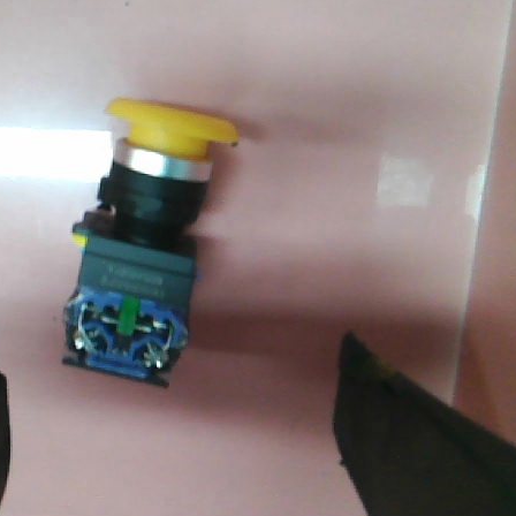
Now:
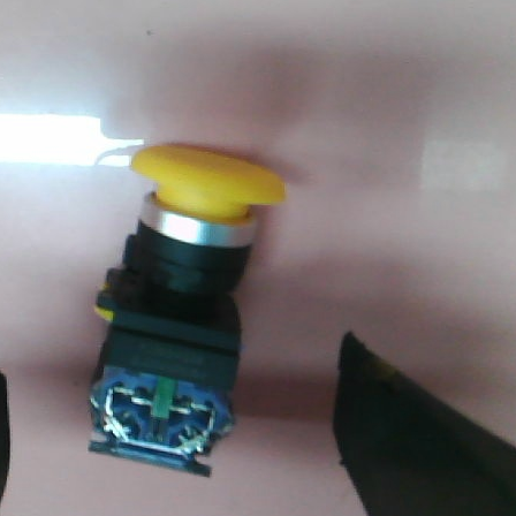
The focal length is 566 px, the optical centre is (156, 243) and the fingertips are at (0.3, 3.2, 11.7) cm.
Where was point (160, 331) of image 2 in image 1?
[126, 255]
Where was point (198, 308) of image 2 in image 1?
[160, 238]
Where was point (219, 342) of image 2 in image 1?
[177, 267]
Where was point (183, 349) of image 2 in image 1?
[146, 271]
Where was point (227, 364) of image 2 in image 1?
[183, 284]
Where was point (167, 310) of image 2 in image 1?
[133, 238]
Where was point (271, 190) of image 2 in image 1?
[226, 131]
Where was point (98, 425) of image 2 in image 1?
[71, 343]
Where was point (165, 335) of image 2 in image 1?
[130, 259]
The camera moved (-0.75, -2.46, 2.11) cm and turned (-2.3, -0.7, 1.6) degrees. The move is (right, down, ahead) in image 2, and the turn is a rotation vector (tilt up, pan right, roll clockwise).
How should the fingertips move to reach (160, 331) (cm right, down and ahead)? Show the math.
Match in image 1: (126, 255)
Lens distortion: small
With the camera's turn undone = (126, 255) rotated by (2.3, 0.7, -1.6) degrees = (133, 233)
Shift in y = 233 - 331 = -98 px
Pixels from centre = 233 - 243 = -10 px
Depth = (focal length · move down - pixels from centre · move ahead) / shift = (566 · (-2.46) - (-10) · 2.11) / (-98) = (-1392.36 - (-21.1)) / (-98) = -1371.26 / (-98) = 14.0 cm
Right of the camera = (x - centre x) · depth / focal length = (160 - 156) · 14.0 / 566 = 0.1 cm
Down from the camera = (y - centre y) · depth / focal length = (331 - 243) · 14.0 / 566 = 2.2 cm
Offset = (right, down, depth) - fingertips = (0.1, 2.2, 14.0) - (0.3, 3.2, 11.7) = (-0.2, -1.0, 2.3) cm
Between the fingers? no
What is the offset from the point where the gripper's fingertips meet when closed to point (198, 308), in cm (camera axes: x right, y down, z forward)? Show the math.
Match in image 1: (160, 238)
Lens distortion: small
With the camera's turn undone = (160, 238) rotated by (2.3, 0.7, -1.6) degrees = (166, 215)
Shift in y = 215 - 308 = -93 px
Pixels from centre = 215 - 243 = -28 px
Depth = (focal length · move down - pixels from centre · move ahead) / shift = (566 · (-2.46) - (-28) · 2.11) / (-93) = (-1392.36 - (-59.08)) / (-93) = -1333.28 / (-93) = 14.3 cm
Right of the camera = (x - centre x) · depth / focal length = (198 - 156) · 14.3 / 566 = 1.1 cm
Down from the camera = (y - centre y) · depth / focal length = (308 - 243) · 14.3 / 566 = 1.6 cm
Offset = (right, down, depth) - fingertips = (1.1, 1.6, 14.3) - (0.3, 3.2, 11.7) = (0.8, -1.6, 2.6) cm
Between the fingers? no
